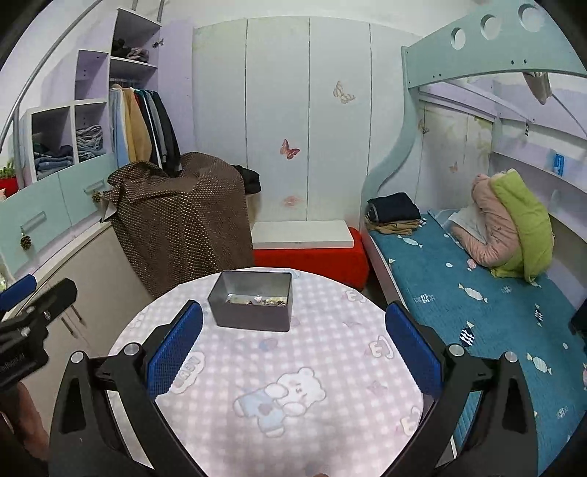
Between the teal cover located at (477, 294) and the spot at (431, 158), what's closest to the camera?

The teal cover located at (477, 294).

Would you say the spot at (263, 64) sits under 0.84 m away from the camera? (yes/no)

No.

What is the depth value of the spot at (162, 382)? Round it.

0.06 m.

Which is at less depth: the spot at (140, 168) or the spot at (261, 184)?

The spot at (140, 168).

Tell me which of the spot at (239, 349) and the spot at (402, 234) is more distant from the lens.

The spot at (402, 234).

What is the Euclidean distance between the spot at (402, 234) and the teal cover located at (477, 294)? Round it.

0.60 m.

